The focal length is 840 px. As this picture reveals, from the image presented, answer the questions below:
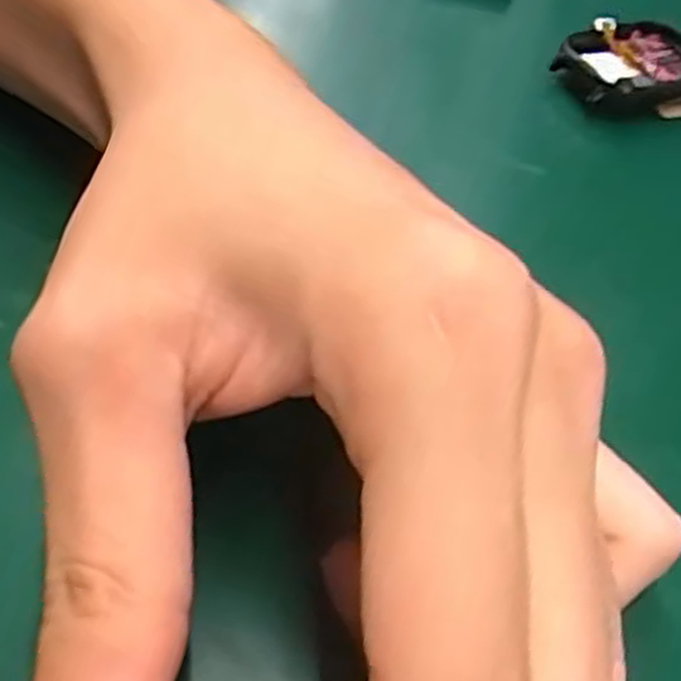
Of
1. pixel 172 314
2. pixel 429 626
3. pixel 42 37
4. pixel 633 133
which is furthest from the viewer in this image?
pixel 633 133

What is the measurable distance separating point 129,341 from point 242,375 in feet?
0.055

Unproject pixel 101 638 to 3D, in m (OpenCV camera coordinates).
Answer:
(-0.030, 0.037, 0.101)

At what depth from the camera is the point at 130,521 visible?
109mm

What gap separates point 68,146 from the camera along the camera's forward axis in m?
0.228

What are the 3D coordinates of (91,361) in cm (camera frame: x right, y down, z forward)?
(-3.4, 0.3, 11.4)

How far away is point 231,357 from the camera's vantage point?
0.123 metres

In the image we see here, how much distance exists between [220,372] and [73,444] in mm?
24

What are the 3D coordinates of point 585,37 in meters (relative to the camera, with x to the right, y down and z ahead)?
(0.078, -0.096, 0.284)

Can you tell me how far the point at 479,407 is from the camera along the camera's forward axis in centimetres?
9.9

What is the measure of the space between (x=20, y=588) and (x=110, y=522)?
5.2 cm

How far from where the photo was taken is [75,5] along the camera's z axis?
183mm

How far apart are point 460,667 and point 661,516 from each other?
6.6 centimetres

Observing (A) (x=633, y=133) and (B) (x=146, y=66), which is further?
(A) (x=633, y=133)

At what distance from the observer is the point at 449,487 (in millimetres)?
97

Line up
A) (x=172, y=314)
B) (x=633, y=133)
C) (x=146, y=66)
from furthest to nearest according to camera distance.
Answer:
(x=633, y=133), (x=146, y=66), (x=172, y=314)

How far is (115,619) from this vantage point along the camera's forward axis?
102 millimetres

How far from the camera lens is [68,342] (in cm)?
11.5

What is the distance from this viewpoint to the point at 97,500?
109 millimetres

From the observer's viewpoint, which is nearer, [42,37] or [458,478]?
[458,478]

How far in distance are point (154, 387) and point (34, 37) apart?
0.388 feet

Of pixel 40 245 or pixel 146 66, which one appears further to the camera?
pixel 40 245
